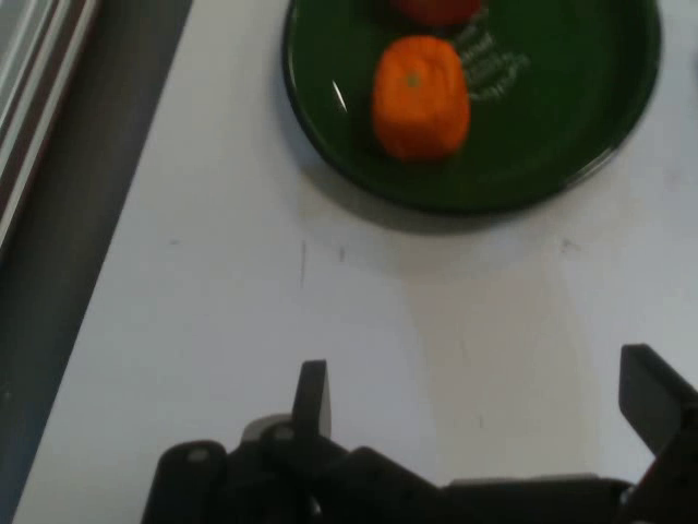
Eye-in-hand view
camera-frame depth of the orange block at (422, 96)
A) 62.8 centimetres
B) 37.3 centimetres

B)

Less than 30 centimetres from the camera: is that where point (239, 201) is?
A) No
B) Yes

A)

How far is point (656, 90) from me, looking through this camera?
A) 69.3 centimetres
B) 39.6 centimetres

B)

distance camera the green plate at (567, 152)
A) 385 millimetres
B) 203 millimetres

A)

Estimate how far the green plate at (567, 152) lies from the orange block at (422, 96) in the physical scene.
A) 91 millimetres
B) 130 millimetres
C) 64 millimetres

A)

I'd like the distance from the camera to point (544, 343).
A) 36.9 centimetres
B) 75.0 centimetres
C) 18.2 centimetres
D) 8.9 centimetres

A)

